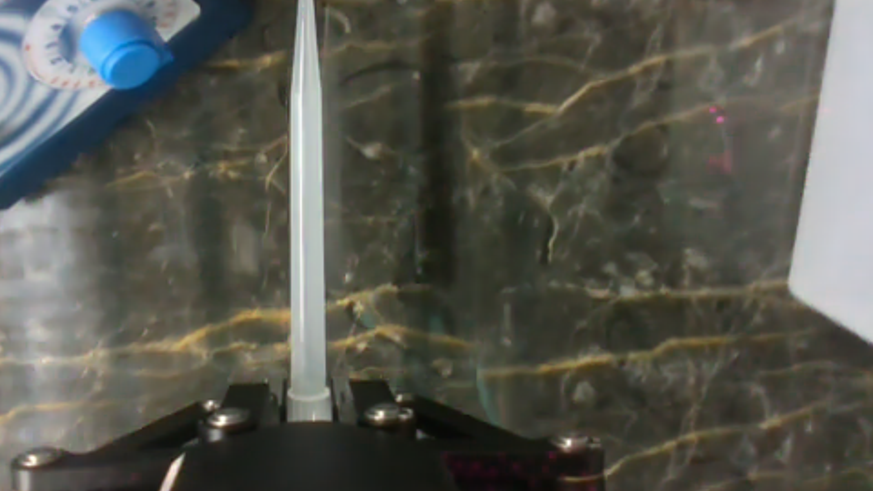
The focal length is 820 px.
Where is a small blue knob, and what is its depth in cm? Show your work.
Pixel: (120, 44)
Endpoints: (99, 17), (149, 79)
Apparent span = √((149 − 99)² + (79 − 17)²) = 80 px
Real span ≈ 2.3 cm
Distance from the camera = focal length × real span / apparent span = 820 × 2.3 / 80 = 23.6 cm
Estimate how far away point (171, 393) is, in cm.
33.2
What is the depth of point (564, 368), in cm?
32.0
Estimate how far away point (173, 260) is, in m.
0.327
